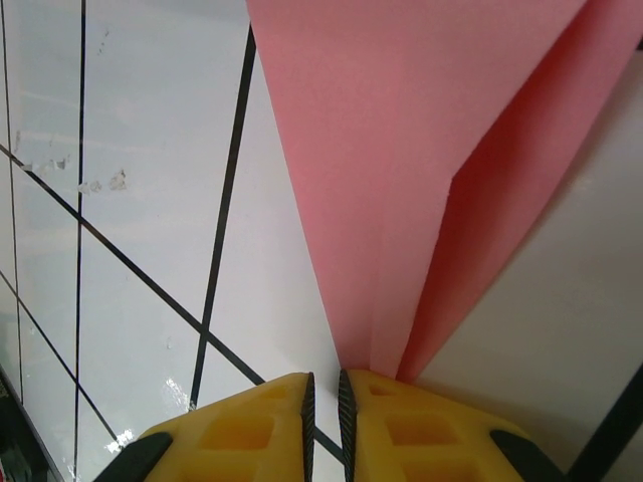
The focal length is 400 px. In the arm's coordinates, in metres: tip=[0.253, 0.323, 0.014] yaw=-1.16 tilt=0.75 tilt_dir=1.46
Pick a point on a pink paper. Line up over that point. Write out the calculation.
Pink paper: at (507, 181)
Spot straight below the gripper: (341, 384)
Gap right in the image ≈ 0.037 m
Gap up in the image ≈ 0.048 m
Image right, in the arm's axes = (cos(yaw), sin(yaw)) = (cos(-1.16), sin(-1.16)) = (0.399, -0.917)
Image up, in the arm's axes = (-sin(yaw), cos(yaw)) = (0.917, 0.399)
Move = gap right * image right + gap up * image up = 0.037 * (0.399, -0.917) + 0.048 * (0.917, 0.399) = (0.059, -0.015) m
Goal = tip + move = (0.253, 0.323) + (0.059, -0.015) = (0.312, 0.308) m
Length of the move = sqrt(0.059^2 + (-0.015)^2) = 0.061 m
Lined up before moving (within 0.02 m)? 0.061 >= 0.02, so no
